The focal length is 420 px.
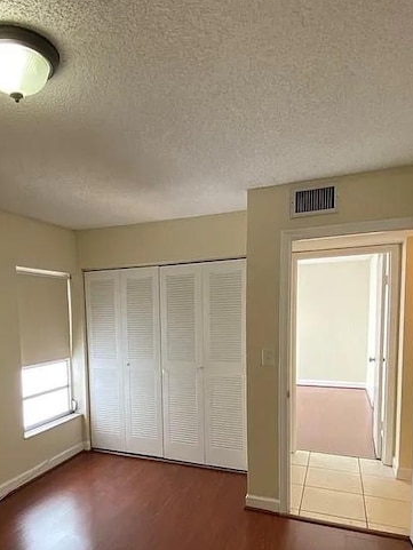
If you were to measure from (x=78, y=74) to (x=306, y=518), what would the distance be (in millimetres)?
3114

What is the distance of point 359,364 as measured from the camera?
28.1 feet

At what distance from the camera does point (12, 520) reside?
2.75 metres

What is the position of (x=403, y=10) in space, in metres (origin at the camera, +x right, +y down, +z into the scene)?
(0.56, -0.75, 1.53)

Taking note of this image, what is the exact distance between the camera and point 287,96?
78.5 inches

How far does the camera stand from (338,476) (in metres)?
3.89

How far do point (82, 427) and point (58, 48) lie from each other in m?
3.82

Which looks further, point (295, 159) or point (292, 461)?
point (292, 461)

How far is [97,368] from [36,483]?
135 cm

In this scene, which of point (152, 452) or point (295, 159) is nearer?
point (295, 159)

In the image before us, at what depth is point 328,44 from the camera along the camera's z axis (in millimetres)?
1653

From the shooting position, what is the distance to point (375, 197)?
10.1 feet

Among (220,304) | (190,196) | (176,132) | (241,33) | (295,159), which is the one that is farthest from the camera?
(220,304)

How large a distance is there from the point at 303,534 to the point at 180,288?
2.34 metres

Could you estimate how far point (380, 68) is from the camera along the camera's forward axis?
184 cm

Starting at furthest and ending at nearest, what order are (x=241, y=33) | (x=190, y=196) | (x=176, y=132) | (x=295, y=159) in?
(x=190, y=196), (x=295, y=159), (x=176, y=132), (x=241, y=33)

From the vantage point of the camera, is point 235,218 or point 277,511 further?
point 235,218

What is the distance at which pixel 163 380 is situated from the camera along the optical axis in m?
4.15

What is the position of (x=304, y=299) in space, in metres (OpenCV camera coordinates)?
(1.93, 0.59, 9.02)

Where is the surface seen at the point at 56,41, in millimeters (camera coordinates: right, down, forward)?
(-502, -742, 1495)

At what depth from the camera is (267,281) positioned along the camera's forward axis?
3.23 metres

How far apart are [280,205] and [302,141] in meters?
0.78

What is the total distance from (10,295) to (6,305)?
0.11m
